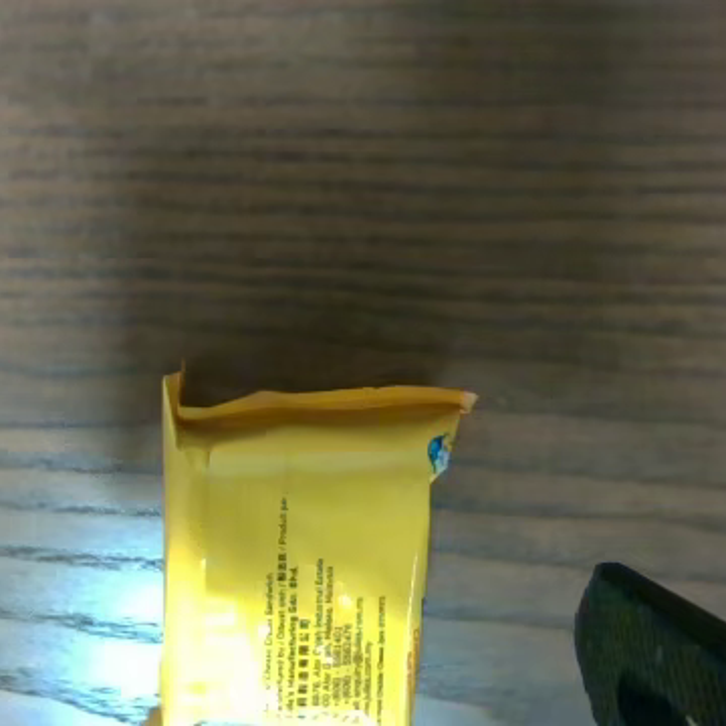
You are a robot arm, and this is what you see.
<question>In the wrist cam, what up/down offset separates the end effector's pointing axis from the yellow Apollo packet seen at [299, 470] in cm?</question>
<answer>Up 0.2 centimeters</answer>
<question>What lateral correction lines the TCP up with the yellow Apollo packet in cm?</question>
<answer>Right 0.6 centimeters</answer>
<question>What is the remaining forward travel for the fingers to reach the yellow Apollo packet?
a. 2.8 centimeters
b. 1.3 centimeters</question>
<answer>a. 2.8 centimeters</answer>
